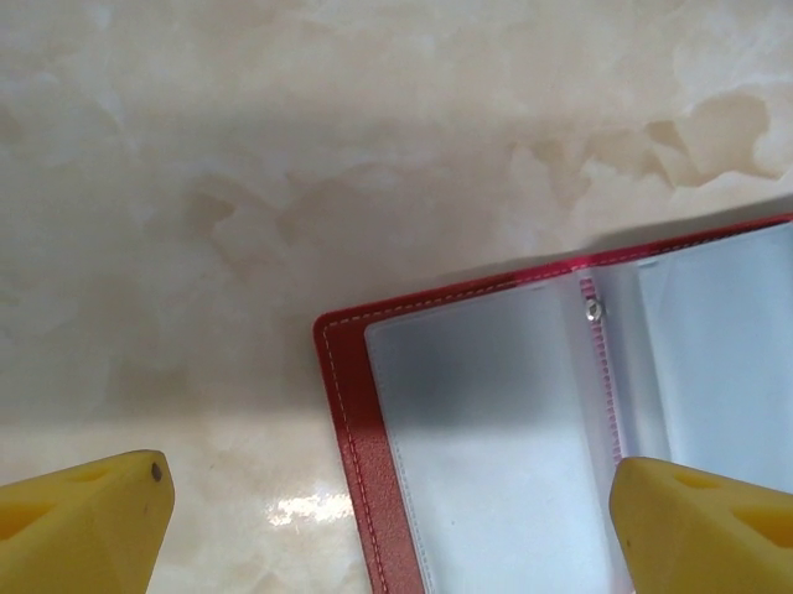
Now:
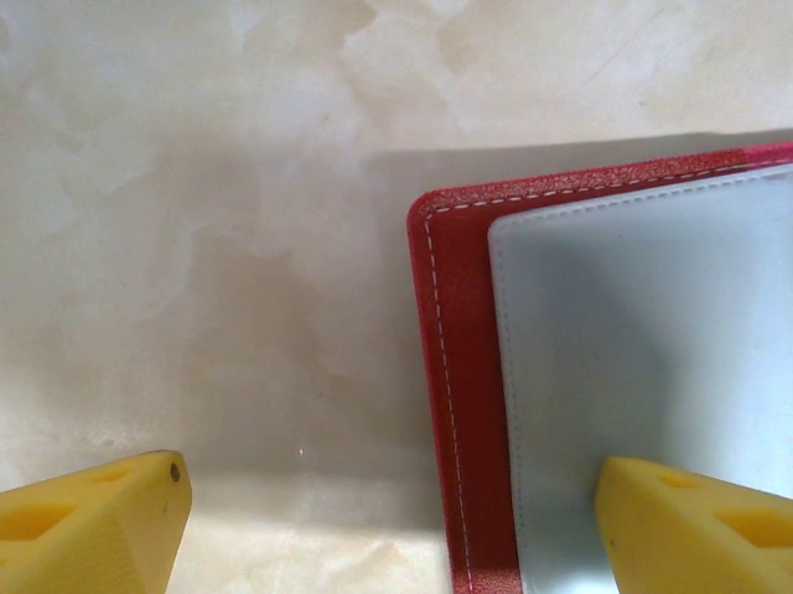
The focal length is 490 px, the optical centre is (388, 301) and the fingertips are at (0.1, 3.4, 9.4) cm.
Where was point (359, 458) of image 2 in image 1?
[244, 512]
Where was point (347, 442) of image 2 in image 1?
[234, 500]
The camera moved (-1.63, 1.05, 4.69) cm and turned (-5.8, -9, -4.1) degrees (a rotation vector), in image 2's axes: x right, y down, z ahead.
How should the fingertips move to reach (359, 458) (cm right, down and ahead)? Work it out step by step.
In image 1: (244, 512)
Lens distortion: small
Corrected for the turn = (244, 512) rotated by (5.8, 9, 4.1) degrees = (316, 442)
Parallax in x = 316 − 359 = -43 px
Pixels from centre = 316 − 388 = -72 px
Depth = (focal length × move right − pixels from centre × move ahead) ÷ parallax = (490 × (-1.63) − (-72) × 4.69) ÷ (-43) = (-798.7 − (-337.68)) ÷ (-43) = -461.02 ÷ (-43) = 10.7 cm
Right of the camera = (x − centre x) × depth ÷ focal length = (359 − 388) × 10.7 ÷ 490 = -0.6 cm
Down from the camera = (y − centre y) × depth ÷ focal length = (458 − 301) × 10.7 ÷ 490 = 3.4 cm
Offset = (right, down, depth) − fingertips = (-0.6, 3.4, 10.7) − (0.1, 3.4, 9.4) = (-0.7, 0.0, 1.3) cm
Would the fingertips close on that exact spot? maybe
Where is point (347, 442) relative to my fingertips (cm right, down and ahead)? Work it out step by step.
In image 1: (234, 500)
Lens distortion: small, but the shift is too small to rely on once the turn is undone
Estimated depth ≈ 10.1 cm
Right of the camera = (x − centre x) × depth ÷ focal length = (347 − 388) × 10.1 ÷ 490 = -0.8 cm
Down from the camera = (y − centre y) × depth ÷ focal length = (442 − 301) × 10.1 ÷ 490 = 2.9 cm
Offset = (right, down, depth) − fingertips = (-0.8, 2.9, 10.1) − (0.1, 3.4, 9.4) = (-0.9, -0.5, 0.7) cm
Would the fingertips close on that exact spot? maybe
